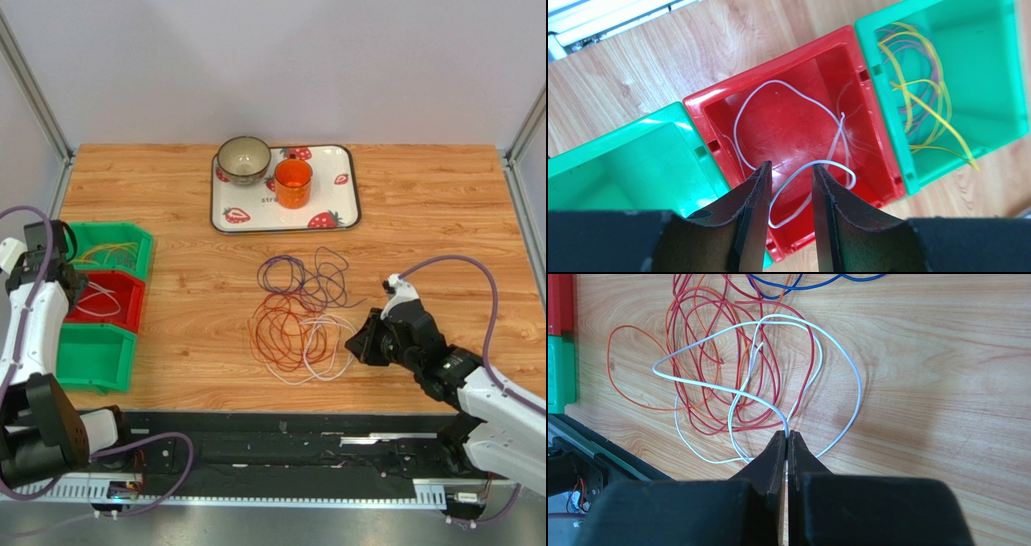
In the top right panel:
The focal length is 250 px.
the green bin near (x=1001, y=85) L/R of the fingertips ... right
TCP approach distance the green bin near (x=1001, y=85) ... 8.4 centimetres
